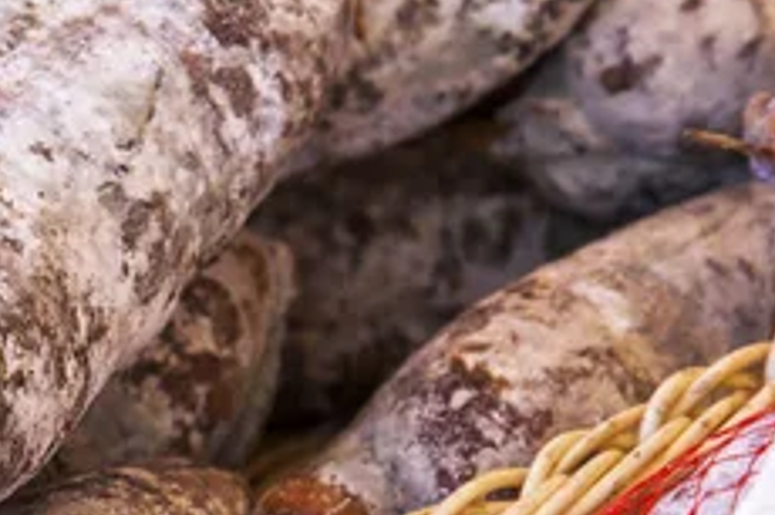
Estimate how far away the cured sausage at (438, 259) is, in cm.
65.6
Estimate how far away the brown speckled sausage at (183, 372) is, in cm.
61.1
